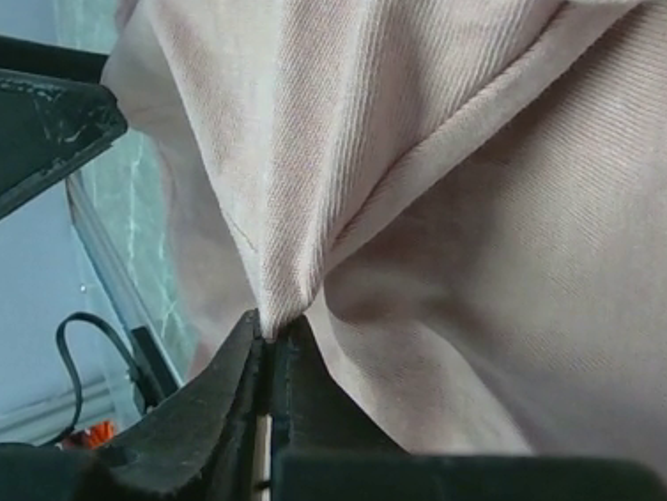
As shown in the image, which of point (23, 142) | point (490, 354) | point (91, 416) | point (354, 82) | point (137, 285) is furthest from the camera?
point (91, 416)

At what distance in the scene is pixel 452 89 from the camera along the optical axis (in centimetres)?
9.9

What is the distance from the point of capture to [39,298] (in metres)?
0.648

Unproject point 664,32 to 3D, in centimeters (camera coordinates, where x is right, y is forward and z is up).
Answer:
(3.8, 8.1, 2.5)

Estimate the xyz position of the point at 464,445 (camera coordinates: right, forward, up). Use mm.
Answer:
(27, 145, -40)

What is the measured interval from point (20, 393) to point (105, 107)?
63.0 cm

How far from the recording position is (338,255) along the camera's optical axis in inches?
4.83

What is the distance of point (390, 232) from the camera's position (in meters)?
0.143

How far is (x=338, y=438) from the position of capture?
0.081 meters

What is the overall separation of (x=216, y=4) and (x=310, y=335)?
0.222 feet

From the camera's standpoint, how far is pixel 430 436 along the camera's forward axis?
0.498ft

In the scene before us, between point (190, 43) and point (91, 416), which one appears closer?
point (190, 43)

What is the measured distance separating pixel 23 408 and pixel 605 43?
2.372 ft

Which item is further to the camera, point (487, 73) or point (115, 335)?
point (115, 335)

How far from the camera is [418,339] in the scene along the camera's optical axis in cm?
14.5

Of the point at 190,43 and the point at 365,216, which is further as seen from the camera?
the point at 190,43

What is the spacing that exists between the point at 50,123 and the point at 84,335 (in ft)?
1.853

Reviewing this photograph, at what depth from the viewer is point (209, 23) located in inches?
5.48

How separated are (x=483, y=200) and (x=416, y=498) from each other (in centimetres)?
9.0

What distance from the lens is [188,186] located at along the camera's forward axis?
0.248 metres

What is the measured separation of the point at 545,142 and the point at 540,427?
0.170 feet

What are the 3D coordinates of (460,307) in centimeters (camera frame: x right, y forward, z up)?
(2.4, 13.3, -1.1)

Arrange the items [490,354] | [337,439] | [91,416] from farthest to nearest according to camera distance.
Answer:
[91,416] > [490,354] > [337,439]
